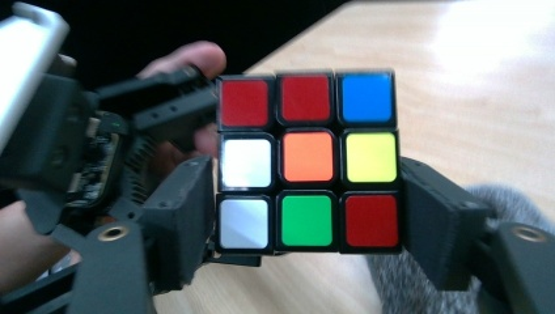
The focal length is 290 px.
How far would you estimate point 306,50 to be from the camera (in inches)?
20.30

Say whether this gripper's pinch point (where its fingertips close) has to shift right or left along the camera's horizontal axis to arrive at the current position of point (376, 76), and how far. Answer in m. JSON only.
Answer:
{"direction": "right", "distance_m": 0.021}

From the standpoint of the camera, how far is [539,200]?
0.645ft

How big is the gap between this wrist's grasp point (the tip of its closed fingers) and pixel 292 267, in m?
0.137

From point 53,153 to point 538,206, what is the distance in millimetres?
285

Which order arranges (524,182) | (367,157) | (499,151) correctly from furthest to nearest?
1. (499,151)
2. (524,182)
3. (367,157)

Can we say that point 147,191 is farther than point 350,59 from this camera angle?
No

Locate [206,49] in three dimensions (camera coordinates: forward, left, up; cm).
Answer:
(17.1, 4.2, 6.5)

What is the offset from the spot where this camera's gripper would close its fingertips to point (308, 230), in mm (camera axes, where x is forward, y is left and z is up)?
(-29, 0, -15)

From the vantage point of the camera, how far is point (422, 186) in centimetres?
7.5

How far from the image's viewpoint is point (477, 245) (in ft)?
0.207

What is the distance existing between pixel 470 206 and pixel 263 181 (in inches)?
2.05

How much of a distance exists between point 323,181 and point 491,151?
0.744 ft

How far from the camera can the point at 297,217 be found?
0.083 metres

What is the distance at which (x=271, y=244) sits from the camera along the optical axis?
3.28 inches

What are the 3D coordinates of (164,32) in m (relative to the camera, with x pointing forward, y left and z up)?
(0.858, 0.341, 0.378)

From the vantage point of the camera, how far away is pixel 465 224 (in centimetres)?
6.3

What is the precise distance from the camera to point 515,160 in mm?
224

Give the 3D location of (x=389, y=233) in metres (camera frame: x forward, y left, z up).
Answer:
(0.083, -0.033, -0.022)

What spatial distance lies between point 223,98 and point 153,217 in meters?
0.040

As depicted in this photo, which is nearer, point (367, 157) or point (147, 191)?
point (367, 157)

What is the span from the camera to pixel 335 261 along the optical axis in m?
0.215

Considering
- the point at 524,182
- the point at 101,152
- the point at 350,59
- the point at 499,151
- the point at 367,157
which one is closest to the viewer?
the point at 367,157

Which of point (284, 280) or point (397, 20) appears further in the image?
point (397, 20)

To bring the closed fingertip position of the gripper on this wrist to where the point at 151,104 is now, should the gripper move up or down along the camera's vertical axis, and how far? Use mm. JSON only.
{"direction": "up", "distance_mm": 35}

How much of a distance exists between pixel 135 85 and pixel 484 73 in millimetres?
346

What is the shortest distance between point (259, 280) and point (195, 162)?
0.544ft
